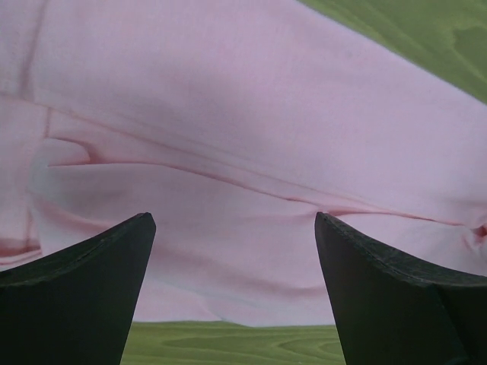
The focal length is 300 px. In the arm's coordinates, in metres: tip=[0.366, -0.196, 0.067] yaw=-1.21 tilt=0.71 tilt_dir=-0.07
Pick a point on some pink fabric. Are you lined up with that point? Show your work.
Pink fabric: pixel (232, 119)
Spot straight below the gripper: (211, 194)
Error right in the picture ≈ 0.014 m
Error up in the picture ≈ 0.047 m
Picture right, in the arm's axes = (cos(yaw), sin(yaw)) = (cos(-1.21), sin(-1.21)) = (0.353, -0.936)
Picture up, in the arm's axes = (-sin(yaw), cos(yaw)) = (0.936, 0.353)
Move = error right × picture right + error up × picture up = 0.014 × (0.353, -0.936) + 0.047 × (0.936, 0.353) = (0.049, 0.003) m
Target = tip + move = (0.366, -0.196) + (0.049, 0.003) = (0.415, -0.193) m
Length of the move = √(0.049² + 0.003²) = 0.049 m
Lined up (within 0.02 m)? 0.049 ≥ 0.02, so no
